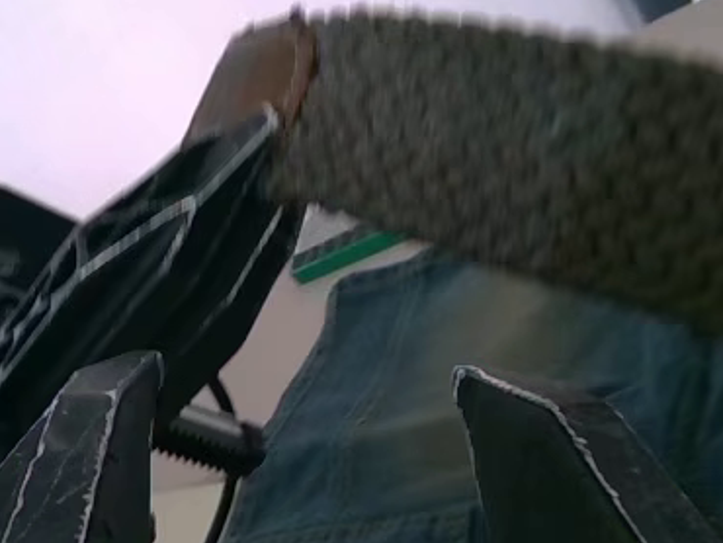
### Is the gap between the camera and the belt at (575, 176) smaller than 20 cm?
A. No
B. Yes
B.

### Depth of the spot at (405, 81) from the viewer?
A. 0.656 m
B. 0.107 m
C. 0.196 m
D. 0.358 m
B.

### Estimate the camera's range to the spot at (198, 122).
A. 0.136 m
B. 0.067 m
A.

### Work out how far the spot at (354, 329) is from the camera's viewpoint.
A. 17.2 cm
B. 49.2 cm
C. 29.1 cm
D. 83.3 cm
B.

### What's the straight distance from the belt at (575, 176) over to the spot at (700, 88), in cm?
1.6 cm

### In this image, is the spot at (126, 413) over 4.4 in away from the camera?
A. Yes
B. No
B.

